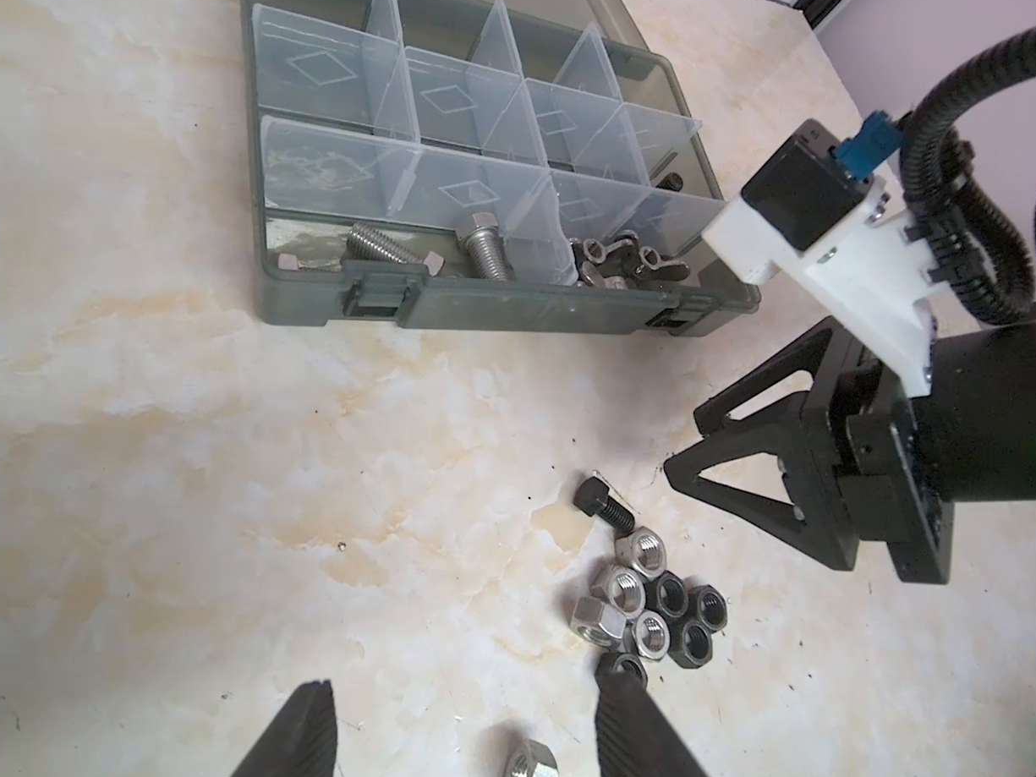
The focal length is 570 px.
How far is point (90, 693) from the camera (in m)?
0.195
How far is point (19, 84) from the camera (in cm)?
26.3
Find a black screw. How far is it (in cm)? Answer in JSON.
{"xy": [591, 500], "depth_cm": 29.1}
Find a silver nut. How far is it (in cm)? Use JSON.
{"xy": [529, 767], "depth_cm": 22.5}
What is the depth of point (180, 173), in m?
0.280
